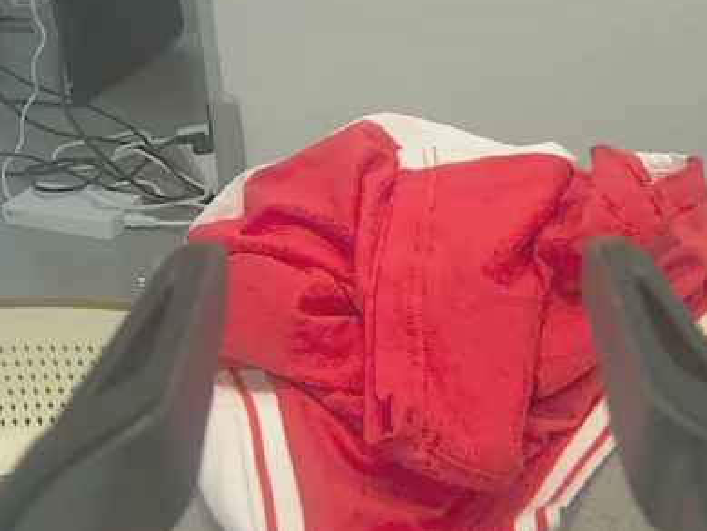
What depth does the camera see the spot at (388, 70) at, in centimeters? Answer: roughly 94.5 cm
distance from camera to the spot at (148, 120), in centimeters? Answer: roughly 171.3 cm
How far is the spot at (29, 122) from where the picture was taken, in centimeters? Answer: roughly 171.7 cm
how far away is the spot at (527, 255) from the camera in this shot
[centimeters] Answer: roughly 34.0 cm
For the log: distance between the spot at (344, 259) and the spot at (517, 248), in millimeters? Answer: roughly 68 mm
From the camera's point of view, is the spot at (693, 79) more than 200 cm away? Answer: no
